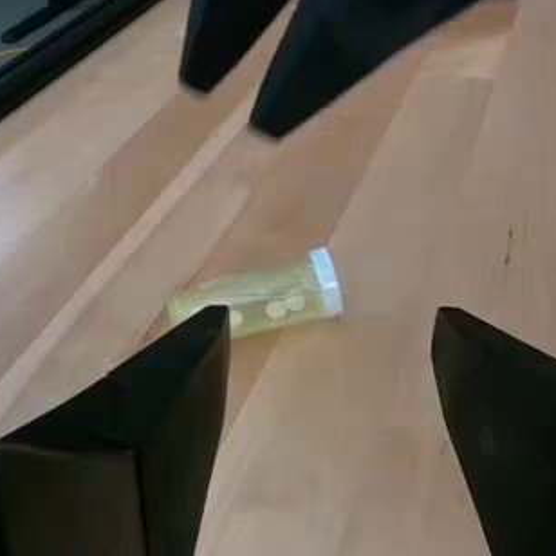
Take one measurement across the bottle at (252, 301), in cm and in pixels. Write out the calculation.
Physical size ≈ 2.3 cm
Opposite edges: (245, 275), (260, 331)
Apparent size = sqrt((260 - 245)^2 + (331 - 275)^2) = 58 px
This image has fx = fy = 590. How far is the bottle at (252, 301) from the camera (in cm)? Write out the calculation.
Depth = focal length * physical size / apparent size = 590 * 2.3 / 58 = 23.4 cm
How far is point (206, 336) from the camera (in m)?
0.091
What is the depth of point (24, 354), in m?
0.239
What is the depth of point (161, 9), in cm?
50.5
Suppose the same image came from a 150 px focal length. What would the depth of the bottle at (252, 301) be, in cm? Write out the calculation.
Depth = focal length * physical size / apparent size = 150 * 2.3 / 58 = 5.9 cm
